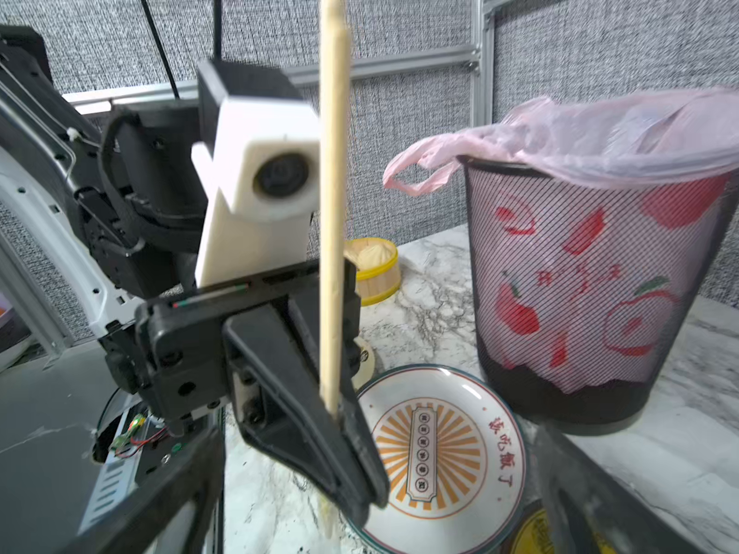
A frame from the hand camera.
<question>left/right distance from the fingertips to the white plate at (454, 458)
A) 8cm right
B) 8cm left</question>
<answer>A</answer>
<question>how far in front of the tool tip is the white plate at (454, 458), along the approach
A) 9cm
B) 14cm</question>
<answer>B</answer>
